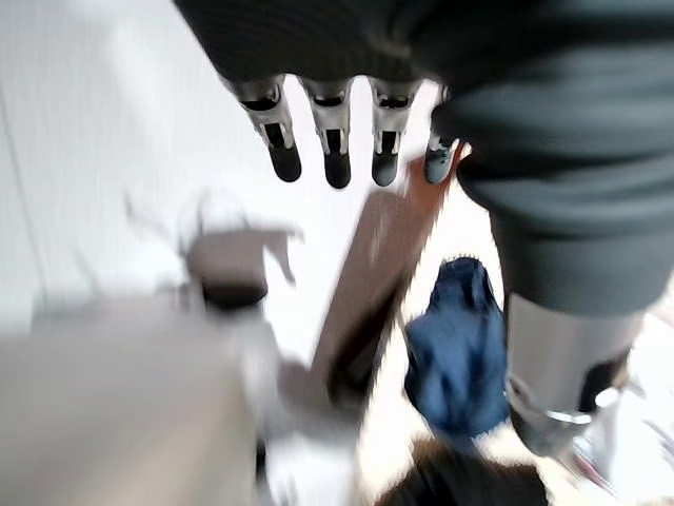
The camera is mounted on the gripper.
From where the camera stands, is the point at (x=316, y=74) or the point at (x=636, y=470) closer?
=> The point at (x=316, y=74).
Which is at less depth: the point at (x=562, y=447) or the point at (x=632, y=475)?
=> The point at (x=562, y=447).
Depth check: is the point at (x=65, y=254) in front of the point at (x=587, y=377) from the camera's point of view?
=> Nope.
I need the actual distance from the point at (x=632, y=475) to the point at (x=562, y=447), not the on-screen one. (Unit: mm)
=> ~266 mm.
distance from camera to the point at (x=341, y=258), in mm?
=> ~658 mm.
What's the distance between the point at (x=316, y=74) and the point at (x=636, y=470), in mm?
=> ~407 mm.
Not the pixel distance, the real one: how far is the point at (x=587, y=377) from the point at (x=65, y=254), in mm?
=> ~712 mm.
